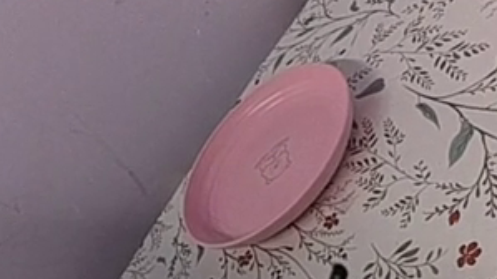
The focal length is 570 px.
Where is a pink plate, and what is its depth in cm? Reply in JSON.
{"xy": [271, 155], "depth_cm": 52.4}
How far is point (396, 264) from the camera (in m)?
0.36
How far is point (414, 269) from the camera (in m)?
0.35
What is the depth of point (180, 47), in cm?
67.8
